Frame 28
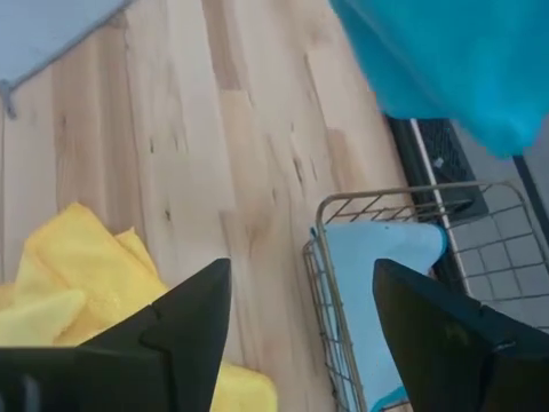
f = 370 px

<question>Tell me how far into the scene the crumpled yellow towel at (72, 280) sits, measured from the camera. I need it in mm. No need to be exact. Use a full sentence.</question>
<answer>Seen from the camera, the crumpled yellow towel at (72, 280) lies at a depth of 324 millimeters.</answer>
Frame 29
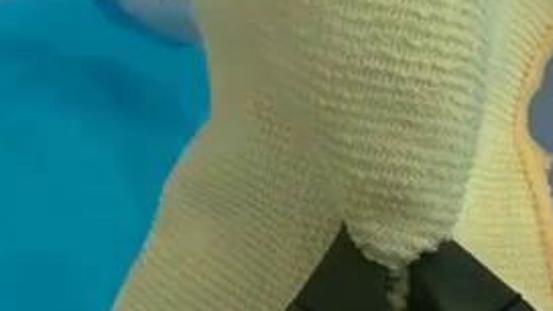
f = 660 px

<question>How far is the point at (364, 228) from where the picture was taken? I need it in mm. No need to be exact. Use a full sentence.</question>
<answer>The range from the camera to the point at (364, 228) is 95 millimeters.</answer>
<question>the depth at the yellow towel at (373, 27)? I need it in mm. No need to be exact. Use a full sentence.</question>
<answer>The camera sees the yellow towel at (373, 27) at a depth of 96 millimeters.</answer>
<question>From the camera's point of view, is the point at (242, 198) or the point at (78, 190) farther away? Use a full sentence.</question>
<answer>Of the two, the point at (78, 190) and the point at (242, 198), the farther is the point at (78, 190).</answer>
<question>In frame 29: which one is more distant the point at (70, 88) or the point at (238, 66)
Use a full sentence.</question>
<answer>Of the point at (70, 88) and the point at (238, 66), the more distant from the viewpoint is the point at (70, 88).</answer>
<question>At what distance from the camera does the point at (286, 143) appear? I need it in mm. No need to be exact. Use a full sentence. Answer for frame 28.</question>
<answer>The camera sees the point at (286, 143) at a depth of 445 millimeters.</answer>
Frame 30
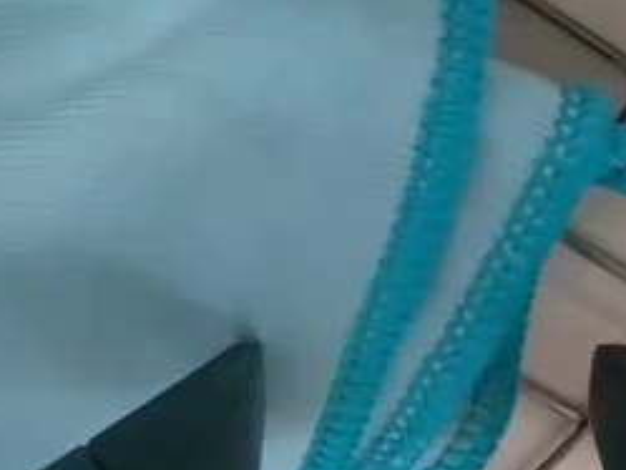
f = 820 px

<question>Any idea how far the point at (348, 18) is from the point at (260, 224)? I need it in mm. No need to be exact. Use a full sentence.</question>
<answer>The Euclidean distance from the point at (348, 18) to the point at (260, 224) measures 30 millimeters.</answer>
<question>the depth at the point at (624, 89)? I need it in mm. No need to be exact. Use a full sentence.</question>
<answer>The point at (624, 89) appears at a camera distance of 109 millimeters.</answer>
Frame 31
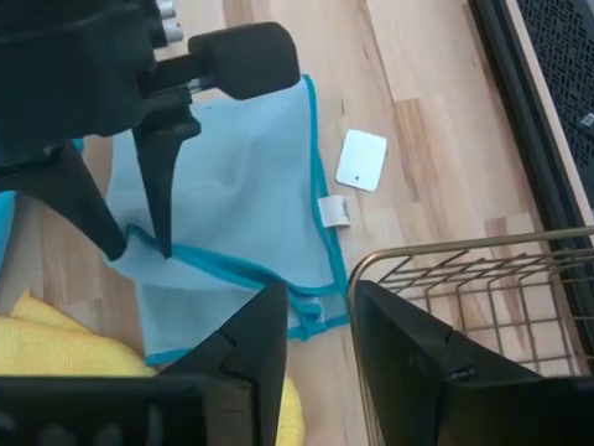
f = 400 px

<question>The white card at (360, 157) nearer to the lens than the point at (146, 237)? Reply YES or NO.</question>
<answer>NO.</answer>
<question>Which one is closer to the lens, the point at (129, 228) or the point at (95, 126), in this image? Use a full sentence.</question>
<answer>Of the two, the point at (129, 228) and the point at (95, 126), the one nearest the camera is the point at (95, 126).</answer>
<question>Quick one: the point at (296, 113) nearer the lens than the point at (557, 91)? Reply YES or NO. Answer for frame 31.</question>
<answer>YES.</answer>
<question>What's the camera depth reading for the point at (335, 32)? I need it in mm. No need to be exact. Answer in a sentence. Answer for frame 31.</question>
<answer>The distance between the camera and the point at (335, 32) comes out to 363 millimeters.</answer>
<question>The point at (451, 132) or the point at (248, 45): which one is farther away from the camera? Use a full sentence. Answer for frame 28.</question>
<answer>Of the point at (451, 132) and the point at (248, 45), the more distant from the viewpoint is the point at (451, 132).</answer>
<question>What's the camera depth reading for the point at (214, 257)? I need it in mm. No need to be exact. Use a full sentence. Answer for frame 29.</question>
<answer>The camera sees the point at (214, 257) at a depth of 112 millimeters.</answer>
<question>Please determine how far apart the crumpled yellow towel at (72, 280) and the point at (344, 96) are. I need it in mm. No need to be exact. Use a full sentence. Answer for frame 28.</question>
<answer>The crumpled yellow towel at (72, 280) and the point at (344, 96) sit about 385 millimeters from each other.</answer>
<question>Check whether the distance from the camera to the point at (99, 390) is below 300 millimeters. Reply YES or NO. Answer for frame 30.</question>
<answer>YES.</answer>
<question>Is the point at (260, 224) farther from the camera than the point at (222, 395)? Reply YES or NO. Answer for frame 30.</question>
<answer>YES.</answer>
